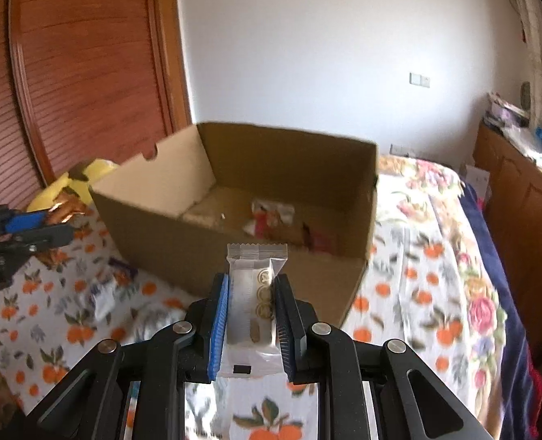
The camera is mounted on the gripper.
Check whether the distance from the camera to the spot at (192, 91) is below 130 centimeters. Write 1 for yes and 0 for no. 0
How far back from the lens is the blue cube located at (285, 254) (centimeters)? I'd need a view that shows the blue cube, and this one doesn't.
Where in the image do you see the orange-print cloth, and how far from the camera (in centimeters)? (398, 292), 26.8 centimeters
